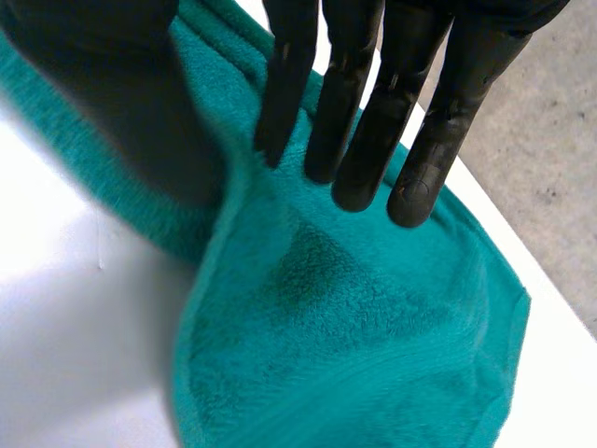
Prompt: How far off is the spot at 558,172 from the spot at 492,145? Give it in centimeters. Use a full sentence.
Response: The real-world distance between the spot at 492,145 and the spot at 558,172 is approximately 10.4 centimeters.

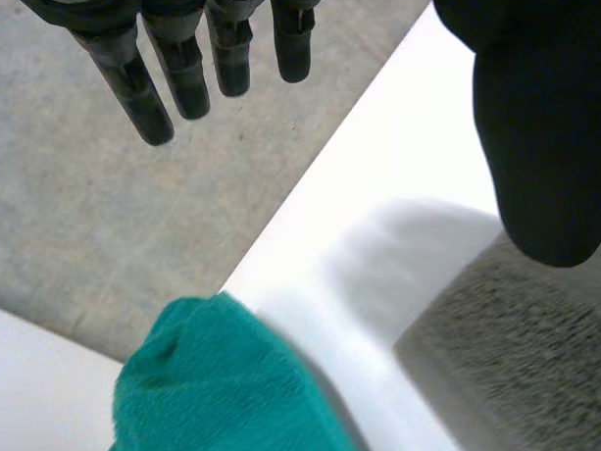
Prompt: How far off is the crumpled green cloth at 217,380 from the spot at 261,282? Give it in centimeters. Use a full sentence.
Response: The real-world distance between the spot at 261,282 and the crumpled green cloth at 217,380 is approximately 23.3 centimeters.

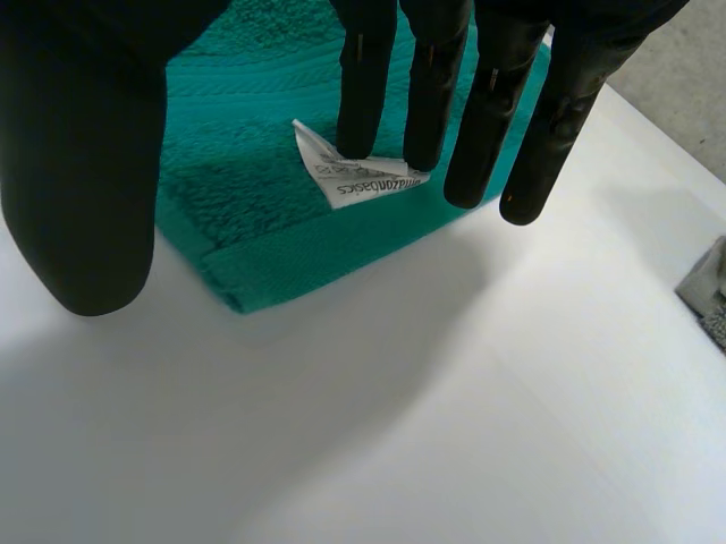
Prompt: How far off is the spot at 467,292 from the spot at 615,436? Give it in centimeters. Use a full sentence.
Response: The real-world distance between the spot at 615,436 and the spot at 467,292 is approximately 7.0 centimeters.

